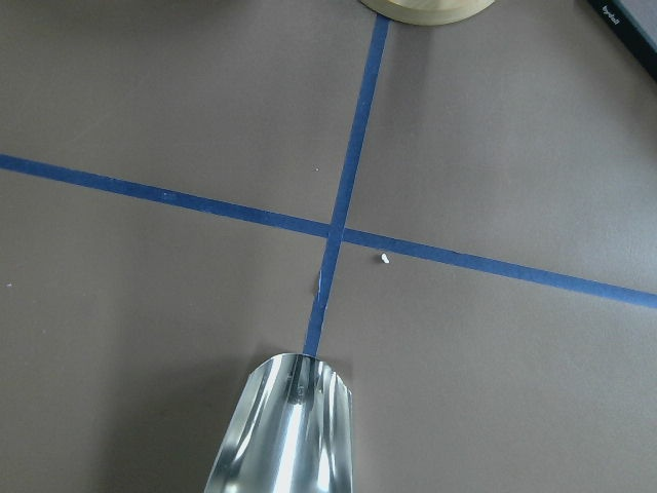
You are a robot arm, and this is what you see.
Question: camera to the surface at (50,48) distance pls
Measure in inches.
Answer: 13.0 inches

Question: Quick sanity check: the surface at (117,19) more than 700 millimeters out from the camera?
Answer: no

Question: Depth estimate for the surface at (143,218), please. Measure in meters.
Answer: 0.332 meters

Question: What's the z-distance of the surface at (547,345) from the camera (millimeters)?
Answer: 343 millimeters

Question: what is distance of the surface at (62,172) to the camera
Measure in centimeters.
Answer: 33.0 centimeters

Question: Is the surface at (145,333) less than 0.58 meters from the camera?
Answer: yes

